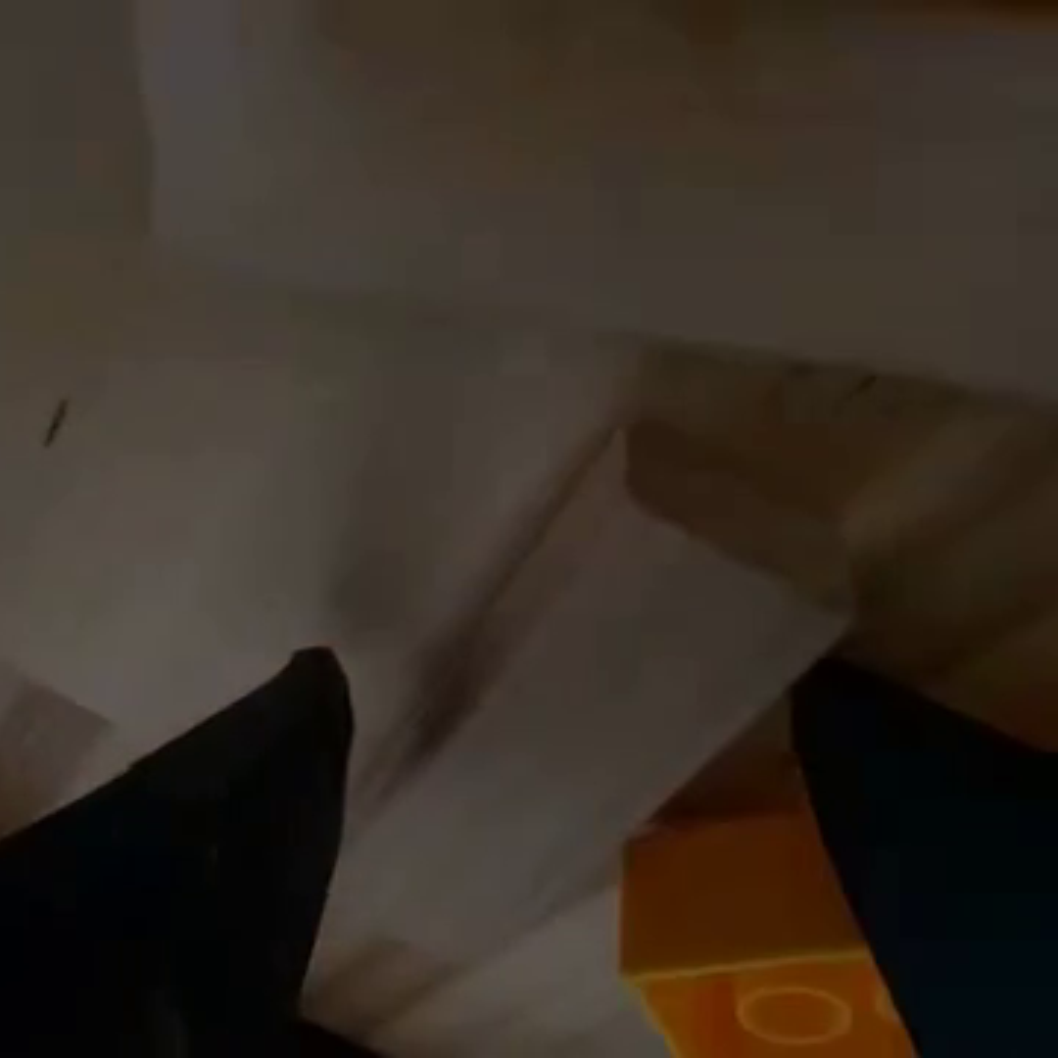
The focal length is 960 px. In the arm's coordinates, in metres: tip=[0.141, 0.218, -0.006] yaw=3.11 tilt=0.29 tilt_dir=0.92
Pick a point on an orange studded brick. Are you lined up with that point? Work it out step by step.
Orange studded brick: at (765, 941)
Where the gripper would land: (594, 702)
Offset right in the picture ≈ 0.022 m
Offset up in the picture ≈ -0.019 m
Picture right, in the arm's axes = (cos(yaw), sin(yaw)) = (cos(3.11), sin(3.11)) = (-1.000, 0.032)
Picture up, in the arm's axes = (-sin(yaw), cos(yaw)) = (-0.032, -1.000)
Move = offset right * picture right + offset up * picture up = 0.022 * (-1.000, 0.032) + (-0.019) * (-0.032, -1.000) = (-0.021, 0.020) m
Goal = tip + move = (0.141, 0.218) + (-0.021, 0.020) = (0.120, 0.238) m
Length of the move = sqrt((-0.021)^2 + 0.020^2) = 0.029 m
Lined up (within 0.02 m)? 0.029 >= 0.02, so no
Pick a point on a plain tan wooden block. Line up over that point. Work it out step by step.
Plain tan wooden block: at (571, 706)
Where the gripper would land: (594, 702)
Offset right in the picture ≈ -0.003 m
Offset up in the picture ≈ -0.001 m
Picture right, in the arm's axes = (cos(yaw), sin(yaw)) = (cos(3.11), sin(3.11)) = (-1.000, 0.032)
Picture up, in the arm's axes = (-sin(yaw), cos(yaw)) = (-0.032, -1.000)
Move = offset right * picture right + offset up * picture up = -0.003 * (-1.000, 0.032) + (-0.001) * (-0.032, -1.000) = (0.003, 0.001) m
Goal = tip + move = (0.141, 0.218) + (0.003, 0.001) = (0.144, 0.219) m
Length of the move = sqrt(0.003^2 + 0.001^2) = 0.003 m
Lined up before the move (within 0.02 m)? 0.003 < 0.02, so yes
